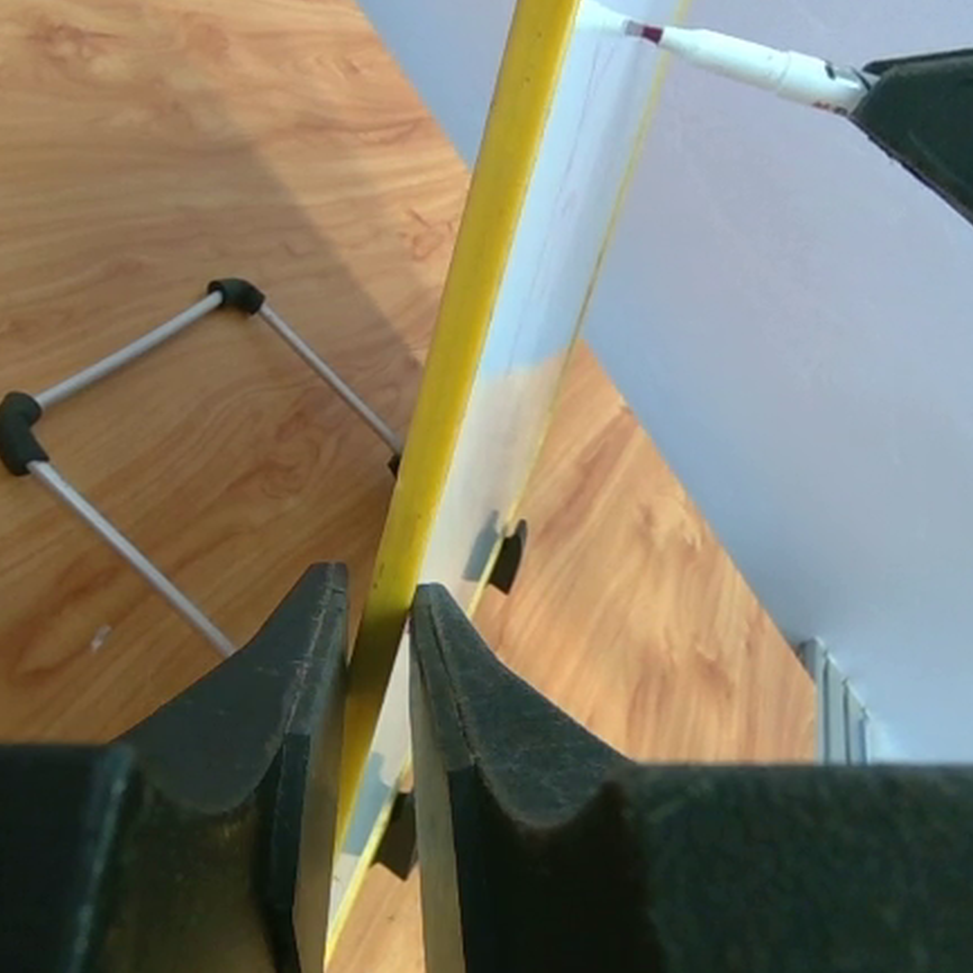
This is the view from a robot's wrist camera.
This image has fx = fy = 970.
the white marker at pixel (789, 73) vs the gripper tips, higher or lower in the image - higher
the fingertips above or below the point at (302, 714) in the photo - above
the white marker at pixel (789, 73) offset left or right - 9.0 centimeters right
